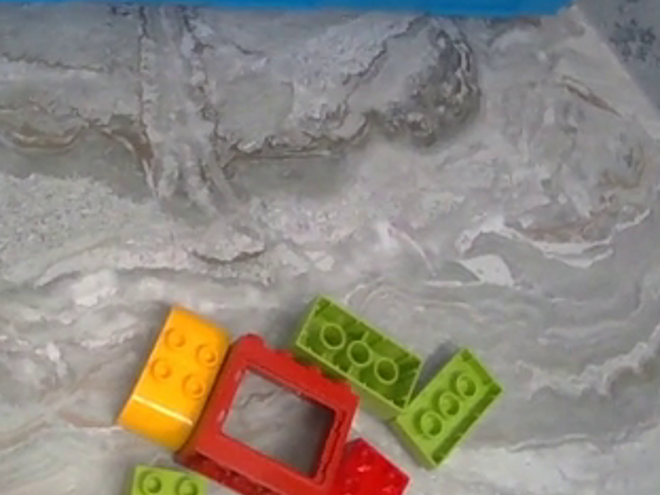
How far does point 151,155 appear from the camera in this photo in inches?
17.05

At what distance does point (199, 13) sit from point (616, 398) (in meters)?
0.334

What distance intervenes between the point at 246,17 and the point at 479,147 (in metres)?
0.170

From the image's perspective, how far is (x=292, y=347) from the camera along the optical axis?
0.407 metres

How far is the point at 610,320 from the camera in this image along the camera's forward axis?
20.82 inches

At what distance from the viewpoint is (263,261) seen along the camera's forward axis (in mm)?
438

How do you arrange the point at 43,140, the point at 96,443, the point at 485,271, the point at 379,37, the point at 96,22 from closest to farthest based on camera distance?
the point at 96,443 < the point at 43,140 < the point at 96,22 < the point at 485,271 < the point at 379,37

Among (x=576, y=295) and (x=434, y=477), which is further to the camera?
(x=576, y=295)

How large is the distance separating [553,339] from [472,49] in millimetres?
206

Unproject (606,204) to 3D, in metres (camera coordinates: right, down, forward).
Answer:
(0.183, -0.030, 0.570)

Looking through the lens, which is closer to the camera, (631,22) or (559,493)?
(559,493)

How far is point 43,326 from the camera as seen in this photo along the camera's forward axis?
37.3 centimetres

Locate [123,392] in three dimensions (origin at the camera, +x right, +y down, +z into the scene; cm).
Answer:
(-9.5, 6.6, 37.9)

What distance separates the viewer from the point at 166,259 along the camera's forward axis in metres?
0.414

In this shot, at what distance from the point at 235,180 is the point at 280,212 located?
0.098 feet

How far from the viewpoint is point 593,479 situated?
1.562 feet

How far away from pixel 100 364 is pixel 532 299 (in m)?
0.261

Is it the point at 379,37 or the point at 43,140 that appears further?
the point at 379,37

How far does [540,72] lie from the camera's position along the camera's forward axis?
59.7cm

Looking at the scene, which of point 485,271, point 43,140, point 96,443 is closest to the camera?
point 96,443

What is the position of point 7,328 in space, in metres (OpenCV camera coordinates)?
(-0.146, 0.037, 0.366)

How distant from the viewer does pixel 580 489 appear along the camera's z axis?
1.539ft

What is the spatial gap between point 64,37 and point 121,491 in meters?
0.240
